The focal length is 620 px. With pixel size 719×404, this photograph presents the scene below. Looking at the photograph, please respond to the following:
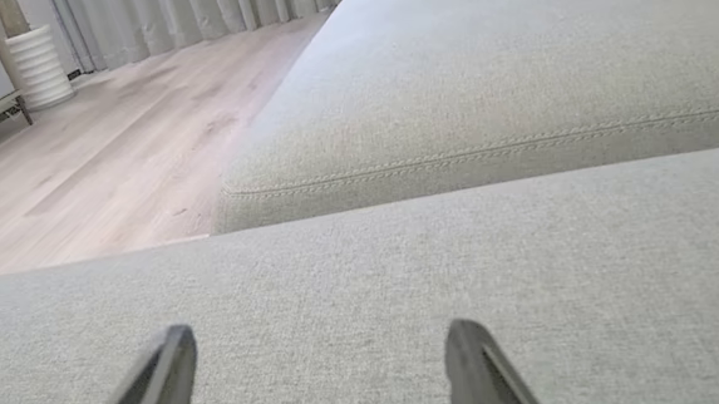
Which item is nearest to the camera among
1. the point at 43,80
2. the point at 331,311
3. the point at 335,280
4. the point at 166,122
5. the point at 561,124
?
the point at 331,311

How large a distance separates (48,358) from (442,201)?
0.715 feet

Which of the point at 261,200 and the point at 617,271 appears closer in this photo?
the point at 617,271

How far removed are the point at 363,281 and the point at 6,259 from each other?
1461mm

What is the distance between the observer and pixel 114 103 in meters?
2.787

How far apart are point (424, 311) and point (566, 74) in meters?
0.356

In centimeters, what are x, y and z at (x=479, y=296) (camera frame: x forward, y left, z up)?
(23.7, -4.6, -3.6)

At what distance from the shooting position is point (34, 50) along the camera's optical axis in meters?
3.015

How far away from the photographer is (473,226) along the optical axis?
300 mm

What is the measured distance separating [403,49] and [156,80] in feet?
8.479

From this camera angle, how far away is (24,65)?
2.984 meters

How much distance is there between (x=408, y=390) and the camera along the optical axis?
19.6 cm

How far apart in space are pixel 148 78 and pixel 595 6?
9.263ft

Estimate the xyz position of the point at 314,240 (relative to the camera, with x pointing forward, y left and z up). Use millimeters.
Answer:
(332, 24, -21)

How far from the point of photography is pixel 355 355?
0.715 ft

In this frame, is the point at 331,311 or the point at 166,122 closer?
the point at 331,311

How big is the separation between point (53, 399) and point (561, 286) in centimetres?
20.4

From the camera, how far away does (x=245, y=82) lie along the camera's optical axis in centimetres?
247.8

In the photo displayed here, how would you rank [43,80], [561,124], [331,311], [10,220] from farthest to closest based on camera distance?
1. [43,80]
2. [10,220]
3. [561,124]
4. [331,311]

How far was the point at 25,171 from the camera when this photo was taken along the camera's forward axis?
2130mm

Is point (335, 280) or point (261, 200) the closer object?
point (335, 280)

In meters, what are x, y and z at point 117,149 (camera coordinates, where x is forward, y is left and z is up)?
(2.071, 0.815, 0.175)

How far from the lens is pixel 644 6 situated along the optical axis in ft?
2.094
